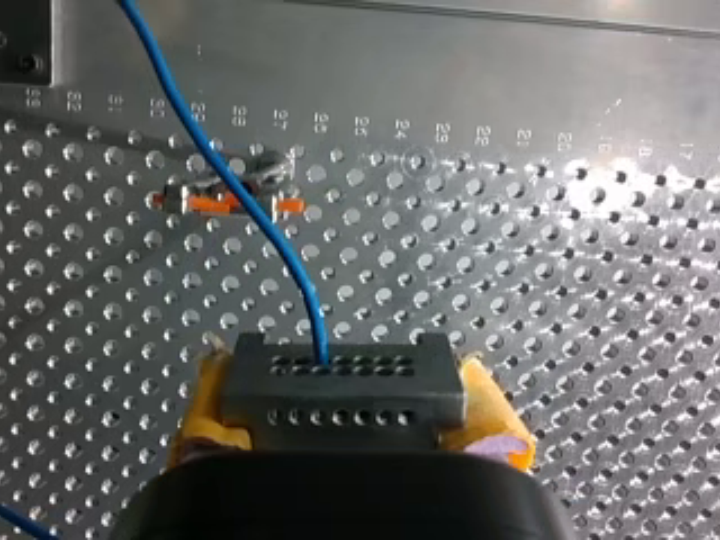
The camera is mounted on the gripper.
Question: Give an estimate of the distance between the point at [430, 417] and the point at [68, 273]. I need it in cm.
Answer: 28.0 cm or so.

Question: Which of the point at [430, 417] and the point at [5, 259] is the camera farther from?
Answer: The point at [5, 259] is deeper.

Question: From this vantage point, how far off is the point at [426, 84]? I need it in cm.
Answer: Approximately 33.2 cm.

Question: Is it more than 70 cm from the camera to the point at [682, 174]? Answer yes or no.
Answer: No.

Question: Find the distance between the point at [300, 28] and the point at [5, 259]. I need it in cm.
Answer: Roughly 18.8 cm in a straight line.

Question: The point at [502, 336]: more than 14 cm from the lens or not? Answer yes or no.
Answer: Yes.

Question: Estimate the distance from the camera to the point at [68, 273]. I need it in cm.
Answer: Depth: 34.4 cm.

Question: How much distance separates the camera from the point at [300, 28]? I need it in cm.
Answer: 32.4 cm from the camera.

